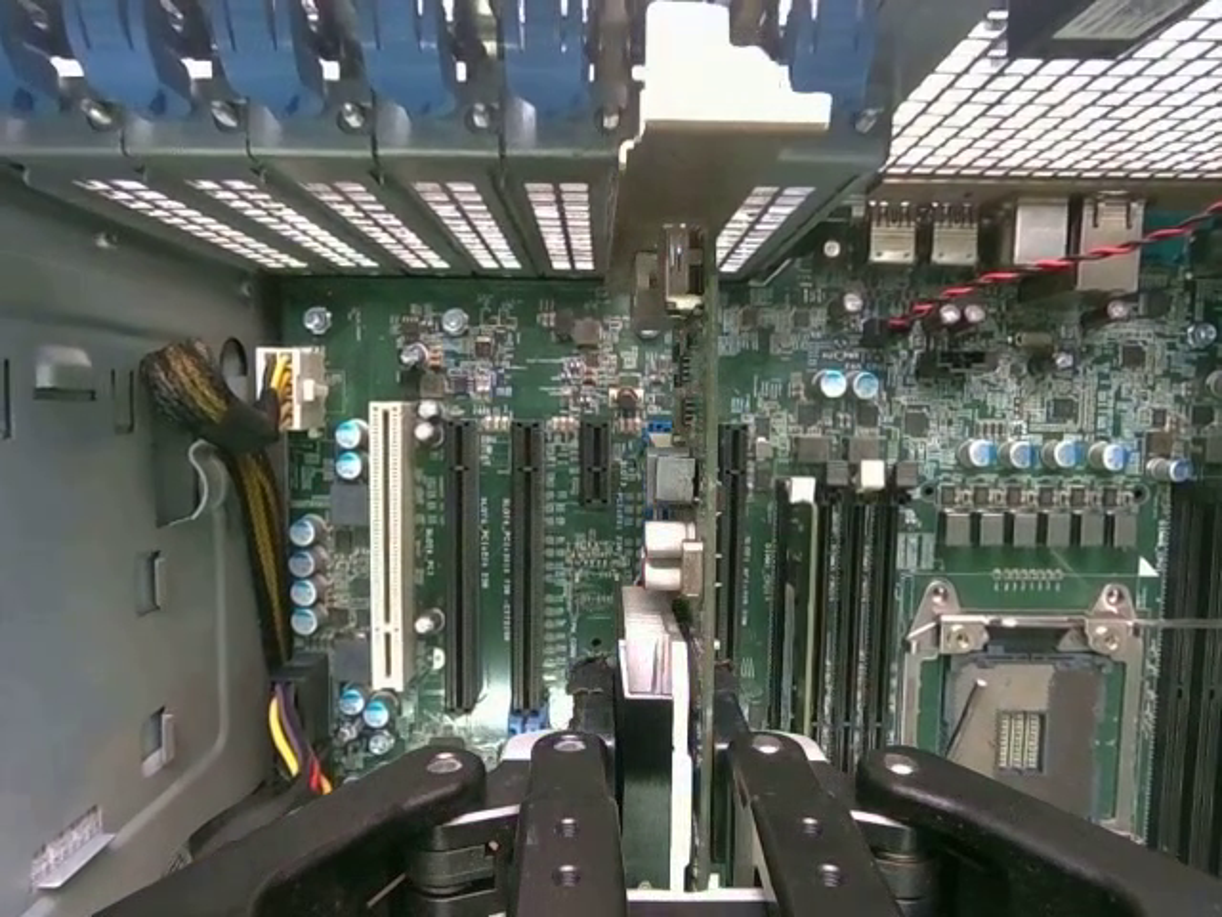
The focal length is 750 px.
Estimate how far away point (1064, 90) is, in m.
0.137
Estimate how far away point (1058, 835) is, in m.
0.085
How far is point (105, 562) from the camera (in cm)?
16.0
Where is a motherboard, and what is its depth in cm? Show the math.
Pixel: (961, 505)
Edges: (297, 520), (1189, 545)
Span in pixels = sqrt((1189 - 297)^2 + (545 - 520)^2) = 892 px
Actual span ≈ 27.5 cm
Depth = focal length * actual span / span in pixels = 750 * 27.5 / 892 = 23.1 cm
